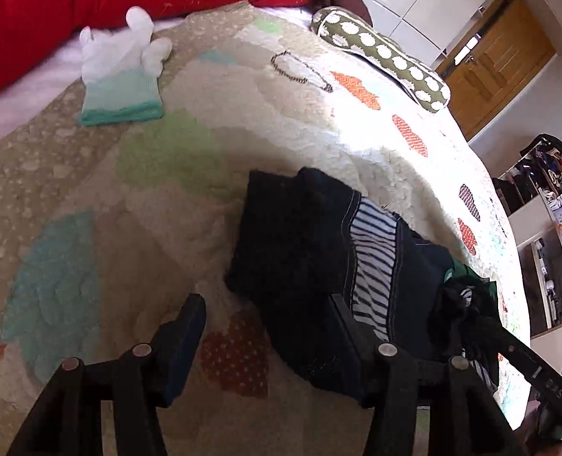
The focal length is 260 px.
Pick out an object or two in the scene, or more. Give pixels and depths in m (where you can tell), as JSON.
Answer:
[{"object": "wooden door", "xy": [490, 61]}, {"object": "dark navy pants", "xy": [300, 255], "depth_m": 0.142}, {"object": "quilt", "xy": [166, 166], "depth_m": 0.161}, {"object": "green dotted cushion", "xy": [384, 53], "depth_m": 0.498}]

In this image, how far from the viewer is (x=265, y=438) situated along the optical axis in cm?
10.6

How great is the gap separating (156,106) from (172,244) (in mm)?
120

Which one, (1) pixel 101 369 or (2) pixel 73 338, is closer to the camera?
(1) pixel 101 369

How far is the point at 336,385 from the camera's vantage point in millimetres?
125

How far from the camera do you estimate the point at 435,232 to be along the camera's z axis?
0.273m

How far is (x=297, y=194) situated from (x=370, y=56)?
1.929 feet

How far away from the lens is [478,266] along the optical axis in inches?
11.72

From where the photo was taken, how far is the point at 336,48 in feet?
1.582

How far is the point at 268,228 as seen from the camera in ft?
0.482

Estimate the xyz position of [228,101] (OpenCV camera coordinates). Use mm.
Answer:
(-47, -118, 218)

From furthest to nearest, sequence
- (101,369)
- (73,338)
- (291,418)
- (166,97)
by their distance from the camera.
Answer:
(166,97), (291,418), (73,338), (101,369)

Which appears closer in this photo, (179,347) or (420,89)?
(179,347)

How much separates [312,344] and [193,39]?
14.79 inches

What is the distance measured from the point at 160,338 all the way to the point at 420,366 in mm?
88

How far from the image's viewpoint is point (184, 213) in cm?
15.1

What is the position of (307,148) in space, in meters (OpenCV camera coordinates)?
(0.025, -0.075, 0.235)

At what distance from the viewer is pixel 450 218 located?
315mm
